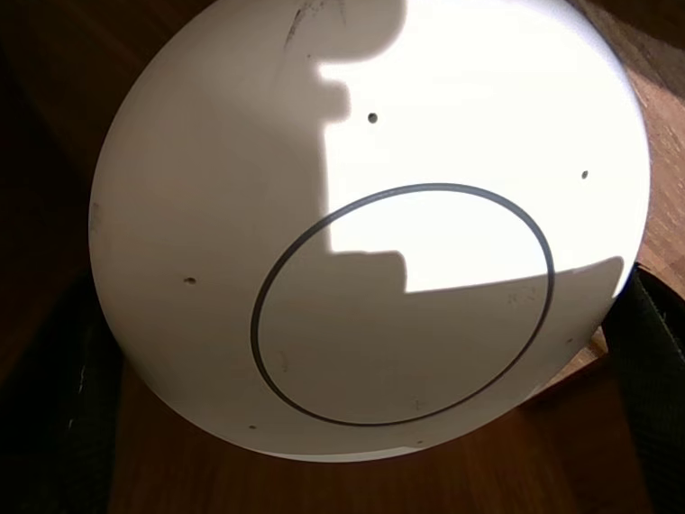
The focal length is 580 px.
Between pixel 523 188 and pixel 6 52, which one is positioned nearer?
pixel 523 188

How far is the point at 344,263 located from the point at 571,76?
0.04 metres

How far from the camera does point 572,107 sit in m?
0.08

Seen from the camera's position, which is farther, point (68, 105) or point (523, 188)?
point (68, 105)

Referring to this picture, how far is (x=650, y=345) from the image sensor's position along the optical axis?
3.51 inches

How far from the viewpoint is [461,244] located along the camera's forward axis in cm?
8.0

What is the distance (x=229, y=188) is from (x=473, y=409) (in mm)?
57

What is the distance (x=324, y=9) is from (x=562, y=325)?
59mm

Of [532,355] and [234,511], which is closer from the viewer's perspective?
[532,355]

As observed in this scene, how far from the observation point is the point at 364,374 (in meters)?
0.09

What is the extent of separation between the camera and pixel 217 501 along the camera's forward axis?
6.56 inches

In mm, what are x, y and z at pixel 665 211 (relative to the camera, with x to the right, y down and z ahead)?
(108, -15, 204)

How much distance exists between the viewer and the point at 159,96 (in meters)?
0.07

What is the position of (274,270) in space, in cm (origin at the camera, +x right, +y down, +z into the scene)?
(-0.9, 0.2, 7.6)

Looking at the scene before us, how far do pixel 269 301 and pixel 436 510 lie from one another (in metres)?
0.16

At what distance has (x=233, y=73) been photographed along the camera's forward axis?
68mm

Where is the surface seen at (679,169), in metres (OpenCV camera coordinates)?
(0.107, -0.028, 0.196)

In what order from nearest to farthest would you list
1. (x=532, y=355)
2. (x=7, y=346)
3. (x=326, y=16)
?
(x=326, y=16) < (x=532, y=355) < (x=7, y=346)

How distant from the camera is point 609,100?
0.263 ft

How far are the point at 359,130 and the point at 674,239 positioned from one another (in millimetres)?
180

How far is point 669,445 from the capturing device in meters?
0.08

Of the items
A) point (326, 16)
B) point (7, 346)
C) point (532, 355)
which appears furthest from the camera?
point (7, 346)

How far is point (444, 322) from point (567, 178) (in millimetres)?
26
